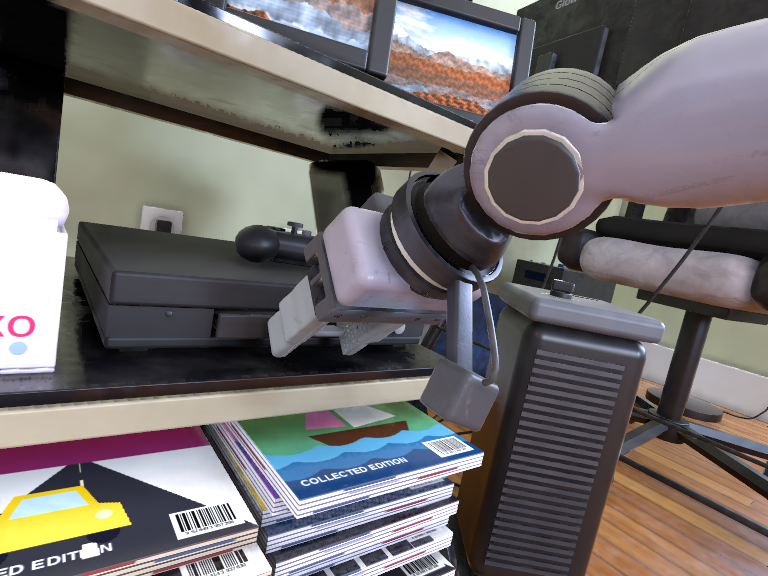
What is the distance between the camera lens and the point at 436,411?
201 mm

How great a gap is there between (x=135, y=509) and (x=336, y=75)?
1.030 feet

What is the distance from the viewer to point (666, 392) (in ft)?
3.612

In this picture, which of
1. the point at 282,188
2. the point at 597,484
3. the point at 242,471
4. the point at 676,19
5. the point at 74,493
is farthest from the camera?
the point at 282,188

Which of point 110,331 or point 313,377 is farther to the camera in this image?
point 313,377

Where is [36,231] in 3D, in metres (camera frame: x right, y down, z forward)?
(-0.178, -0.029, 0.232)

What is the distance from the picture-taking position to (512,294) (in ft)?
2.074

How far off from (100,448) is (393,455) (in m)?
0.205

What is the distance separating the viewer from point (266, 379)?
0.997 feet

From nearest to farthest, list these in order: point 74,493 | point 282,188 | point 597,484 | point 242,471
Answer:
point 74,493, point 242,471, point 597,484, point 282,188

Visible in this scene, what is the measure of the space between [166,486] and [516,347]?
0.431 metres

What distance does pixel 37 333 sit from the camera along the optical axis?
24.2cm

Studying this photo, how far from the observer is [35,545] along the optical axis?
22.6 cm

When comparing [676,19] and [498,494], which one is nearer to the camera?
[498,494]

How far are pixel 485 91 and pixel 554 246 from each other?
63.13 inches

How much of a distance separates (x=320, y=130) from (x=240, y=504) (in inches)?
18.13

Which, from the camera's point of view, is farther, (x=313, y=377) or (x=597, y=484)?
(x=597, y=484)

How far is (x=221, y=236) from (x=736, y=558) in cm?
122.7

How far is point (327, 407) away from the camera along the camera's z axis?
1.100 ft

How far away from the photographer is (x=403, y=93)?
377 millimetres

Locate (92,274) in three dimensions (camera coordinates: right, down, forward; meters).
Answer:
(-0.230, -0.011, 0.357)

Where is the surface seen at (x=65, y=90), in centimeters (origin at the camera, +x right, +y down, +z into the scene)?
(-39.8, -24.7, 56.6)

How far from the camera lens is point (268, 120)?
59.4cm
